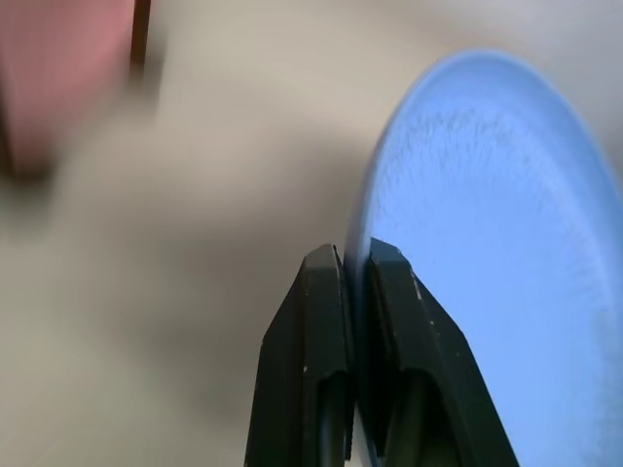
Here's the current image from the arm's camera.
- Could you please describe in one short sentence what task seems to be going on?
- A black gripper is holding a blue plate by its rim, apparently to move it.
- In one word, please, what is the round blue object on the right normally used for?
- Eating
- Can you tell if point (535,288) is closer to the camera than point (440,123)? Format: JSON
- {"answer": false}
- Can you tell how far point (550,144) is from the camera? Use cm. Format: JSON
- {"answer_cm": 18.5}
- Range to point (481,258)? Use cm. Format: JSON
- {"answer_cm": 14.7}
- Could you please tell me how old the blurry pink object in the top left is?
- I can't tell its age from the photo.
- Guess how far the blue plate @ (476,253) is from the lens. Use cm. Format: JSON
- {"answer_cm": 14.5}
